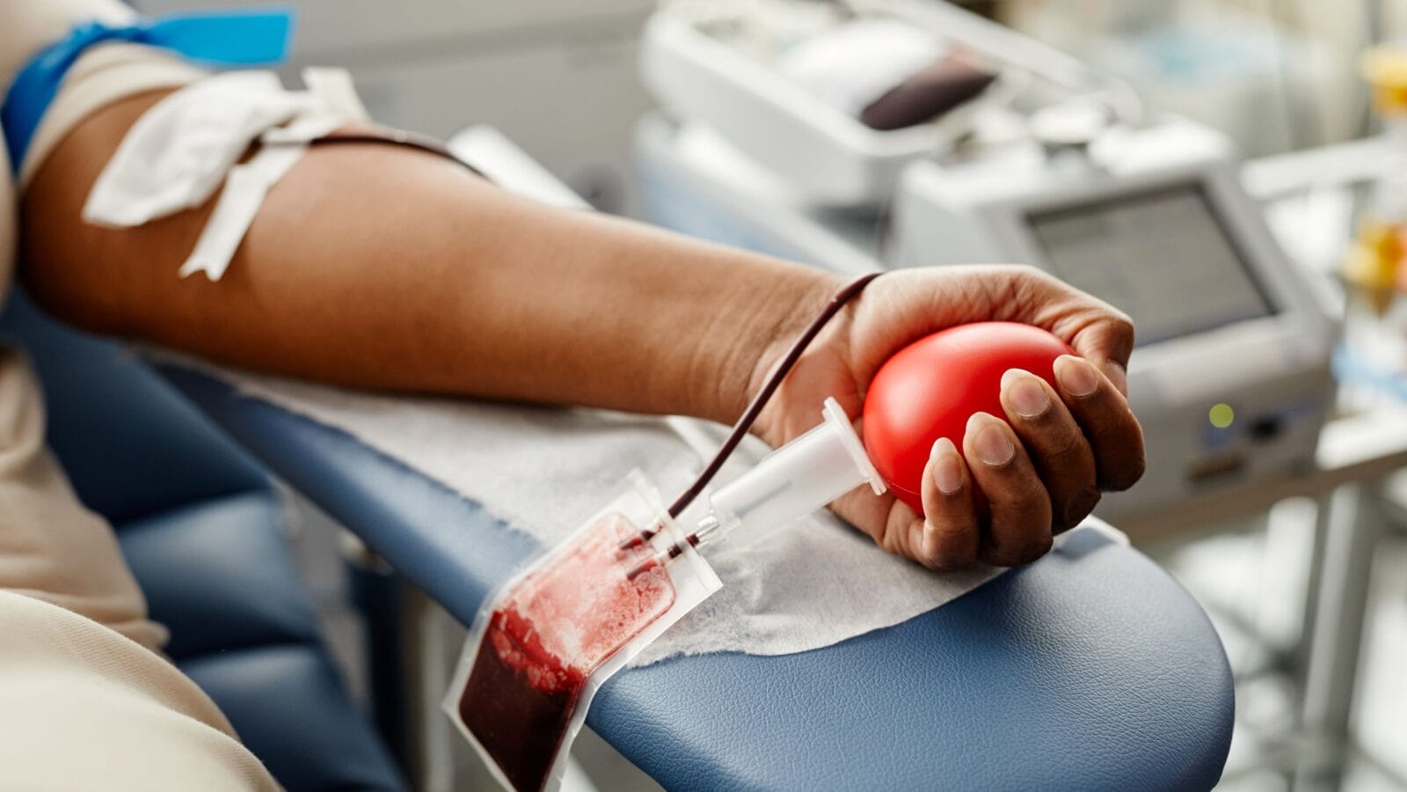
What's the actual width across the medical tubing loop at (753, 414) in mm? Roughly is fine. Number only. 4
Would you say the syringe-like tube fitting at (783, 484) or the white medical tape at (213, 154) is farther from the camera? white medical tape
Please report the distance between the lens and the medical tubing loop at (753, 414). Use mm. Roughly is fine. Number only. 673
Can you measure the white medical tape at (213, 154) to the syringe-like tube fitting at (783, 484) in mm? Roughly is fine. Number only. 292
